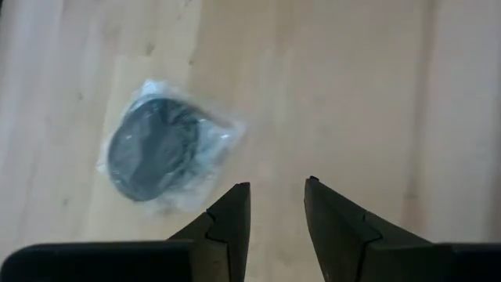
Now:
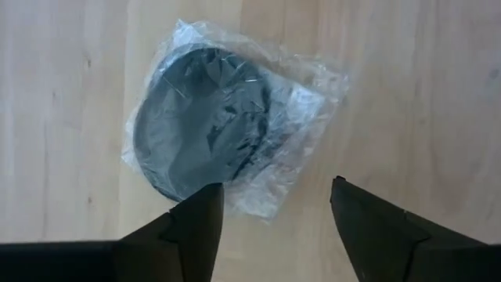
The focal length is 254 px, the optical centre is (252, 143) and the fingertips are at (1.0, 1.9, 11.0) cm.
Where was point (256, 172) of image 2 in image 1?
[187, 181]
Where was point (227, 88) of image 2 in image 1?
[172, 126]
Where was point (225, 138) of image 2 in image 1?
[168, 156]
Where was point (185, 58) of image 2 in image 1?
[147, 105]
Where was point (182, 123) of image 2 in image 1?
[142, 145]
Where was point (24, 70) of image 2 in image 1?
[25, 99]
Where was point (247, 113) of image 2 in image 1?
[184, 141]
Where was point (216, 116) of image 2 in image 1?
[165, 141]
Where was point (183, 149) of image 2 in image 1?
[142, 162]
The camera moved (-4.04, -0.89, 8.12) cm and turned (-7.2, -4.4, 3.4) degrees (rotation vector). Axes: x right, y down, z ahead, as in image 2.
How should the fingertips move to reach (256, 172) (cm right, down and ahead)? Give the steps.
Match in image 1: (187, 181)
Lens distortion: small
Without the rotation = (187, 181) rotated by (7.2, 4.4, -3.4) degrees = (209, 152)
Parallax in x = 209 - 256 = -47 px
Pixels from centre = 209 - 252 = -43 px
Depth = (focal length * move right - pixels from centre * move ahead) / parallax = (254 * (-4.04) - (-43) * 8.12) / (-47) = (-1026.16 - (-349.16)) / (-47) = -677 / (-47) = 14.4 cm
Right of the camera = (x - centre x) * depth / focal length = (256 - 252) * 14.4 / 254 = 0.2 cm
Down from the camera = (y - centre y) * depth / focal length = (172 - 143) * 14.4 / 254 = 1.6 cm
From the fingertips = (right, down, depth) - fingertips = (0.2, 1.6, 14.4) - (1.0, 1.9, 11.0) = (-0.8, -0.3, 3.4) cm
Between the fingers? no
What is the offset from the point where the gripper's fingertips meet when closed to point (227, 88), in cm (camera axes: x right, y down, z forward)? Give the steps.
Match in image 1: (172, 126)
Lens distortion: small
Without the rotation = (172, 126) rotated by (7.2, 4.4, -3.4) degrees = (190, 98)
Parallax in x = 190 - 227 = -37 px
Pixels from centre = 190 - 252 = -62 px
Depth = (focal length * move right - pixels from centre * move ahead) / parallax = (254 * (-4.04) - (-62) * 8.12) / (-37) = (-1026.16 - (-503.44)) / (-37) = -522.72 / (-37) = 14.1 cm
Right of the camera = (x - centre x) * depth / focal length = (227 - 252) * 14.1 / 254 = -1.4 cm
Down from the camera = (y - centre y) * depth / focal length = (88 - 143) * 14.1 / 254 = -3.1 cm
From the fingertips = (right, down, depth) - fingertips = (-1.4, -3.1, 14.1) - (1.0, 1.9, 11.0) = (-2.4, -5.0, 3.1) cm
Between the fingers? no
